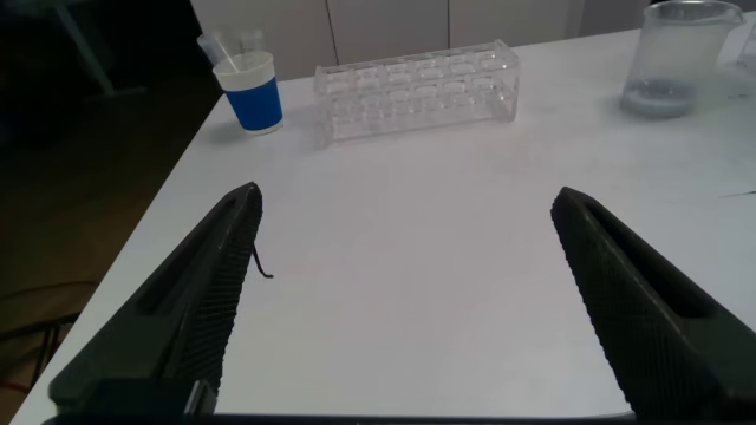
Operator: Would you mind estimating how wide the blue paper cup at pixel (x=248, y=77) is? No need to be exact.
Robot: 64 mm
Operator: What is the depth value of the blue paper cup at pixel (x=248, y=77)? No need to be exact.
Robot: 471 mm
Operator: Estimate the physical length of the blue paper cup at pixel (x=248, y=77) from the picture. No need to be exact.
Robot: 103 mm
